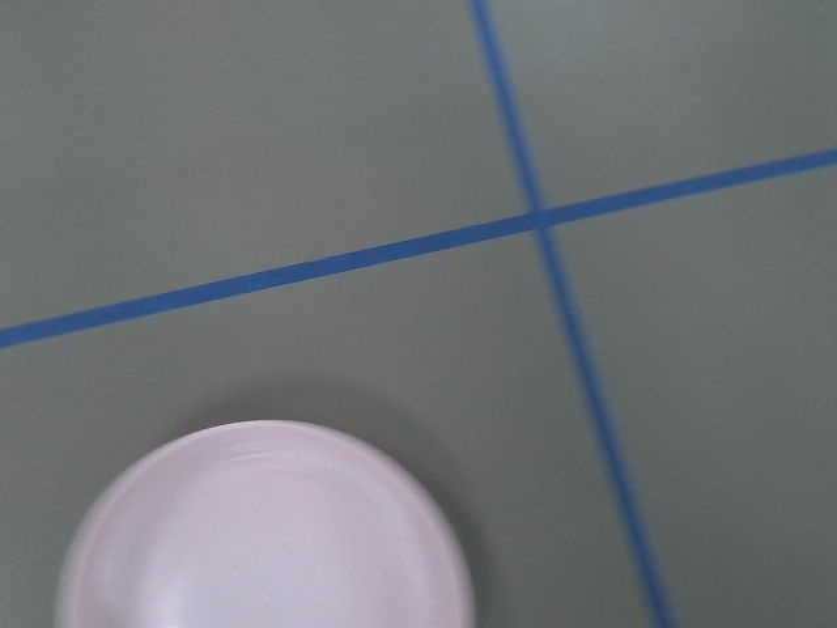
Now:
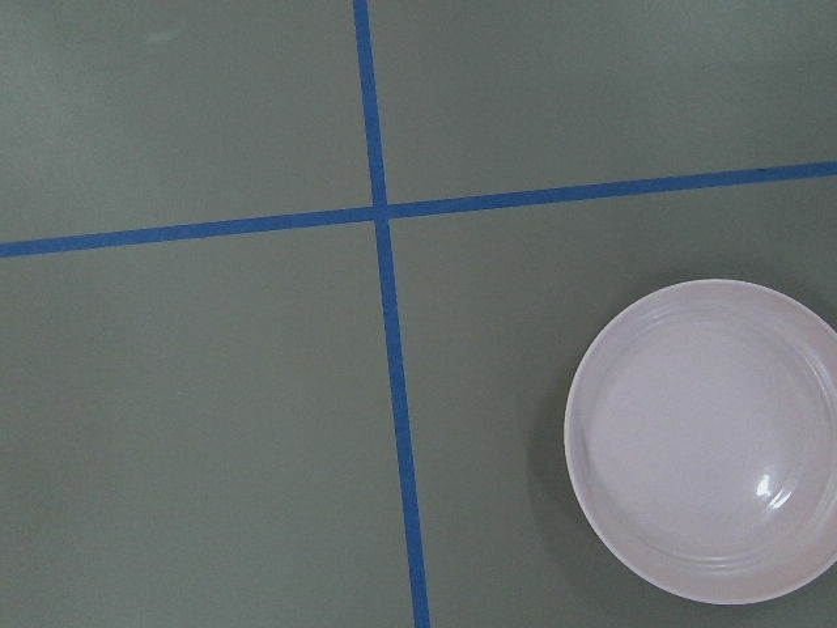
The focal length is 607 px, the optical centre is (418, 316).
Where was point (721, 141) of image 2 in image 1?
[250, 236]
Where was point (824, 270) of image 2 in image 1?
[389, 381]
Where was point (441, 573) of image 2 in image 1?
out of view
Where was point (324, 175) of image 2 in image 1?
out of view
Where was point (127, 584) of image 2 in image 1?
out of view
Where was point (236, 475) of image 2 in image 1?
out of view
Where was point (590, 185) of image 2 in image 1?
[83, 311]
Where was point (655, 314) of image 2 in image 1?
[159, 477]
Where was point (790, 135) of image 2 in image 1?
[337, 218]
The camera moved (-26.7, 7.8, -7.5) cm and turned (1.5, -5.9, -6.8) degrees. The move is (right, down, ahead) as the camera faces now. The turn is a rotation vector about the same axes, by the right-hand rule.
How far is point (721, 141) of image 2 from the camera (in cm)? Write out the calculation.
Match in image 1: (250, 236)
Lens distortion: small
With the camera's turn undone = (250, 236) rotated by (-1.5, 5.9, 6.8) degrees = (325, 238)
Parallax in x = 325 − 721 = -396 px
Pixels from centre = 325 − 418 = -93 px
Depth = (focal length × move right − pixels from centre × move ahead) / parallax = (607 × (-26.7) − (-93) × (-7.5)) / (-396) = (-16206.9 − 697.5) / (-396) = -16904.4 / (-396) = 42.7 cm
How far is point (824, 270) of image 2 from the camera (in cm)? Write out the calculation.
Match in image 1: (389, 381)
Lens distortion: small
With the camera's turn undone = (389, 381) rotated by (-1.5, 5.9, 6.8) degrees = (443, 397)
Parallax in x = 443 − 824 = -381 px
Pixels from centre = 443 − 418 = 25 px
Depth = (focal length × move right − pixels from centre × move ahead) / parallax = (607 × (-26.7) − 25 × (-7.5)) / (-381) = (-16206.9 − (-187.5)) / (-381) = -16019.4 / (-381) = 42.0 cm
